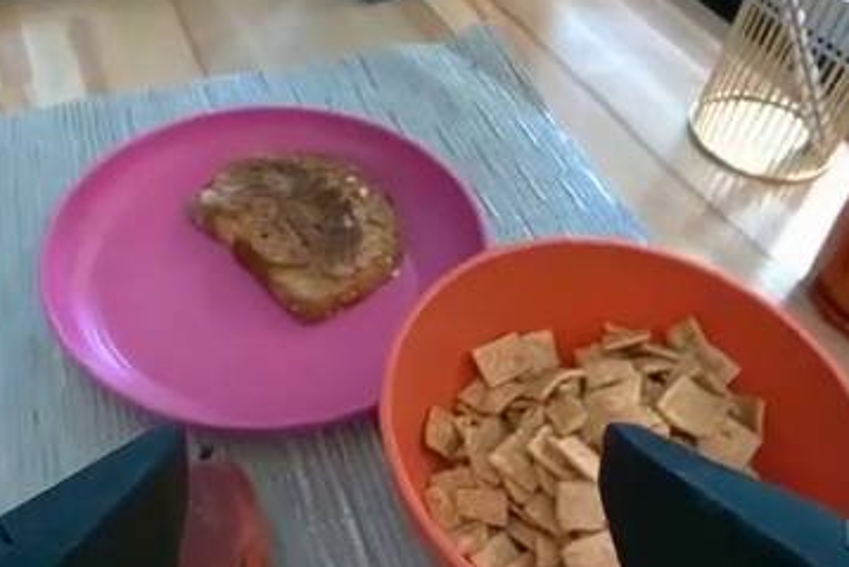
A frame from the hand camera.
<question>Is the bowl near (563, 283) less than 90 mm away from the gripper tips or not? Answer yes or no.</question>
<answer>no</answer>
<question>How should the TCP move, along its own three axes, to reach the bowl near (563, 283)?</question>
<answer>right by 73 mm; down by 28 mm; forward by 183 mm</answer>
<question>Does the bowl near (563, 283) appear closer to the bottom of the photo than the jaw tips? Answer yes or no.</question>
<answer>no</answer>
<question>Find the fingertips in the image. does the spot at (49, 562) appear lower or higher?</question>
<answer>lower</answer>
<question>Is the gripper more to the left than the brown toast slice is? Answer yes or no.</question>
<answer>no</answer>
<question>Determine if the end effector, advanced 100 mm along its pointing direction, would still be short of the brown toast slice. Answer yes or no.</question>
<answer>yes</answer>
